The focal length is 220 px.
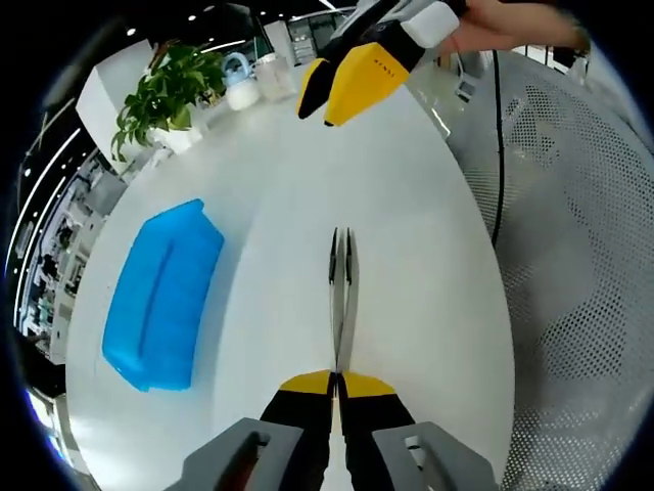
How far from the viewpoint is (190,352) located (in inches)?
5.43

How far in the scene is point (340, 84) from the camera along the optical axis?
0.075 metres

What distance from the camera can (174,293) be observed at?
0.131 metres

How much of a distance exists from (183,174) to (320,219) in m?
0.376

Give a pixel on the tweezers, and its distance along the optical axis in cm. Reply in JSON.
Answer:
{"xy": [342, 287], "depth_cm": 15.0}

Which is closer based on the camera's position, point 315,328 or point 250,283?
point 315,328

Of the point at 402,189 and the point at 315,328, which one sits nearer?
the point at 315,328

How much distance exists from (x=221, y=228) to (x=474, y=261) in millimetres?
244

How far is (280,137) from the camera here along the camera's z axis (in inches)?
11.48

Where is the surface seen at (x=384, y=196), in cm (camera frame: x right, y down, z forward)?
(4.1, -6.0, 18.4)

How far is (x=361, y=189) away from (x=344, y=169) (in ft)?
0.131

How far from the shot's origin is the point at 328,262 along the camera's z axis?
16.2cm

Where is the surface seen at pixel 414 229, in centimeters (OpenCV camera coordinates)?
(6.0, -2.7, 16.1)

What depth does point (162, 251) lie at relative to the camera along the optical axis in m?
0.205

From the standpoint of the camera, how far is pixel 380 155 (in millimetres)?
216

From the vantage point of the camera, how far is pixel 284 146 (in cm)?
27.1

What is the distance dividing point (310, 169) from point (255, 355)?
7.73 inches

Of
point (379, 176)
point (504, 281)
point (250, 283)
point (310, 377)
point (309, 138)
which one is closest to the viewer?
point (310, 377)
